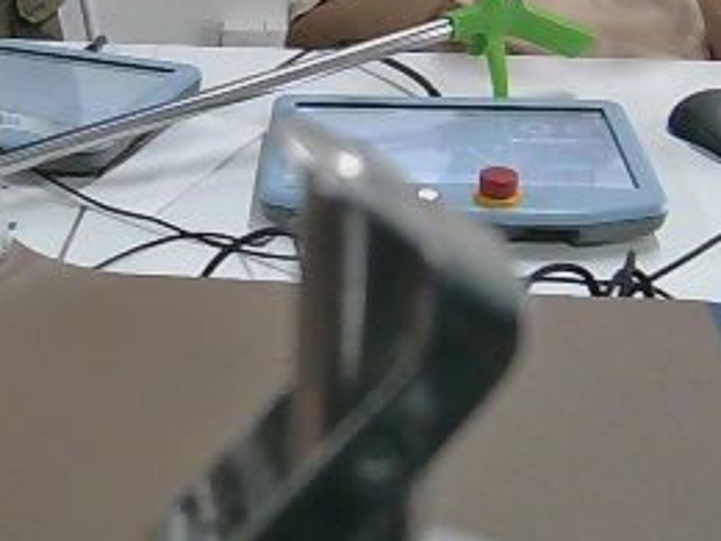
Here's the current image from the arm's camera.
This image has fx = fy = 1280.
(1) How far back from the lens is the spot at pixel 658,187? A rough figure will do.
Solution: 98 centimetres
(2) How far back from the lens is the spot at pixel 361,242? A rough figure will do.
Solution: 18 centimetres
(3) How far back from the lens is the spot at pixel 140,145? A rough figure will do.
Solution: 109 centimetres
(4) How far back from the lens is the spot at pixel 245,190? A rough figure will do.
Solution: 102 centimetres
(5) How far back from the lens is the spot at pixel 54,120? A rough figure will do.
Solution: 105 centimetres
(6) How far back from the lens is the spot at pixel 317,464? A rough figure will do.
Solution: 19 centimetres
